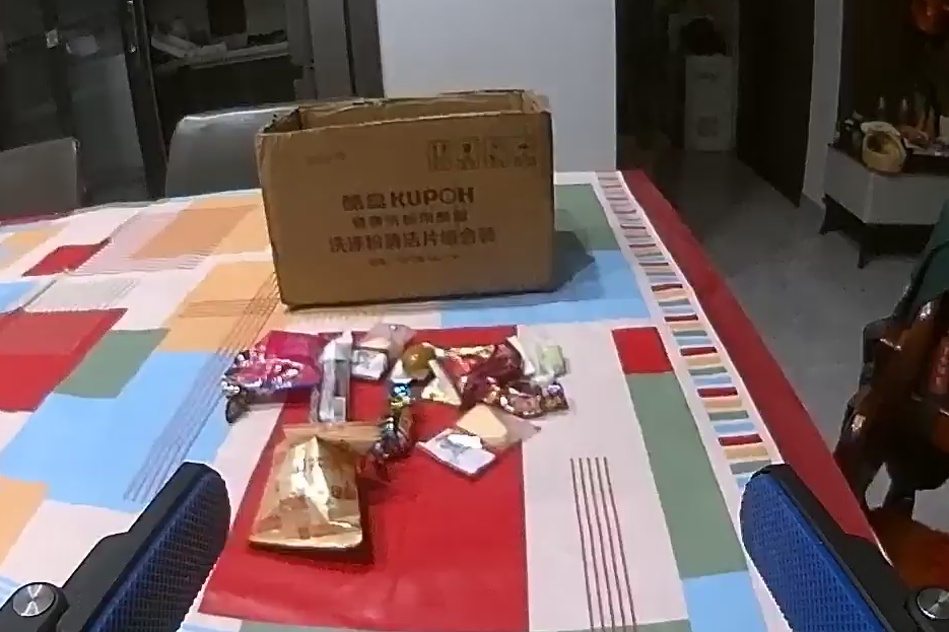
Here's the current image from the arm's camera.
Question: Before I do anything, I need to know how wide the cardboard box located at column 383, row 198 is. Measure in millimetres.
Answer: 231

